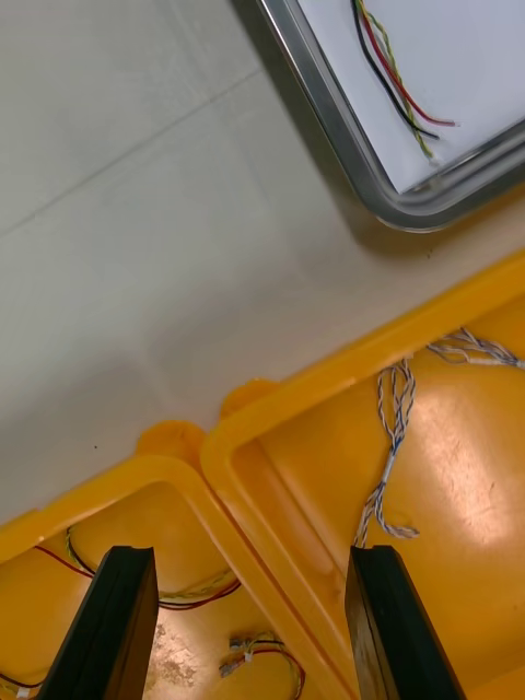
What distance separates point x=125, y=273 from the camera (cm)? Depth: 26.0 cm.
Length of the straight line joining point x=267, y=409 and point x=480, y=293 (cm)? The distance is about 11.6 cm.
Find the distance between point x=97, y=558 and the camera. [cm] I'd estimate 30.8 cm.
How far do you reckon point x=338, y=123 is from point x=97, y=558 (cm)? That's roughly 32.4 cm.
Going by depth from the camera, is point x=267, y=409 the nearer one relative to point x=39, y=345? yes
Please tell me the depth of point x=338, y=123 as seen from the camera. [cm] I'd estimate 22.9 cm.
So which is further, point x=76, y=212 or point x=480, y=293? Point x=76, y=212, I'd say.
